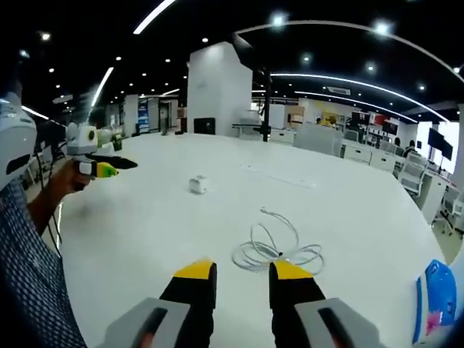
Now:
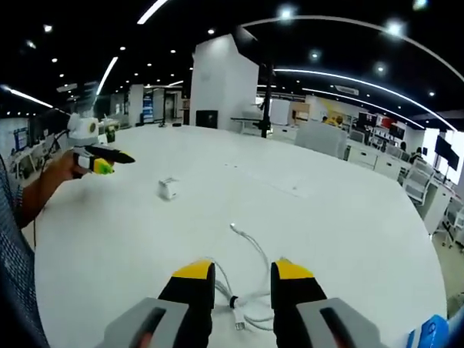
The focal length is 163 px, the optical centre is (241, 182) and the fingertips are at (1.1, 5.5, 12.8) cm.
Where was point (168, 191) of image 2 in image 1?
[200, 186]
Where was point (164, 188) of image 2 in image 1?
[196, 183]
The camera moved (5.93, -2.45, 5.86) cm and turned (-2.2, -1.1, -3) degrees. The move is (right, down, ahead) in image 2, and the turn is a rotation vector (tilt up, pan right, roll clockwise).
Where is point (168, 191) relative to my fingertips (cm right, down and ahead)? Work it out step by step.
Same point in image 1: (200, 186)
Lens distortion: too large to triangulate
Depth: about 31.4 cm
Right of the camera: about -15.1 cm
Down from the camera: about 1.9 cm
From the fingertips = (right, down, depth) - fingertips = (-15.1, 1.9, 31.4) - (1.1, 5.5, 12.8) = (-16.2, -3.6, 18.6) cm
Between the fingers? no
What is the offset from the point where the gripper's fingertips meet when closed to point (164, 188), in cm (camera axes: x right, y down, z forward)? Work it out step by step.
Same point in image 1: (196, 183)
Lens distortion: too large to triangulate
Depth: about 32.0 cm
Right of the camera: about -16.5 cm
Down from the camera: about 1.3 cm
From the fingertips = (right, down, depth) - fingertips = (-16.5, 1.3, 32.0) - (1.1, 5.5, 12.8) = (-17.6, -4.2, 19.2) cm
Between the fingers? no
